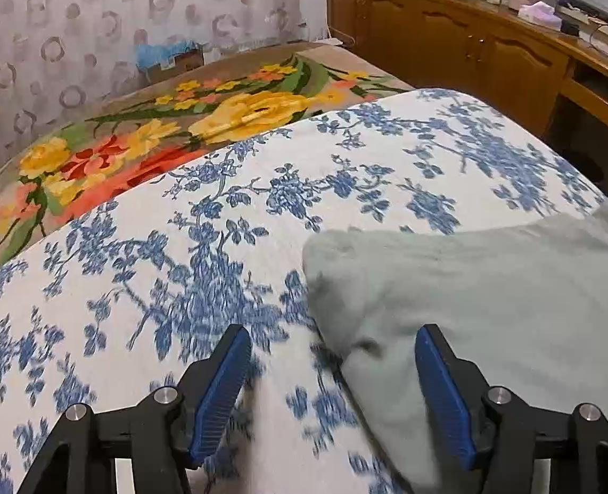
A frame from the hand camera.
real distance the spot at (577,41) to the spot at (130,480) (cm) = 156
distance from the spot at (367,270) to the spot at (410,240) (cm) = 4
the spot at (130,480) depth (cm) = 10
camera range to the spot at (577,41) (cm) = 74
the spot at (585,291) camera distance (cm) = 13
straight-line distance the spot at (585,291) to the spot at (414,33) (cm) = 154
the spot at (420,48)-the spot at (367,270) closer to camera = spot at (367,270)
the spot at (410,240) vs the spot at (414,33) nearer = spot at (410,240)
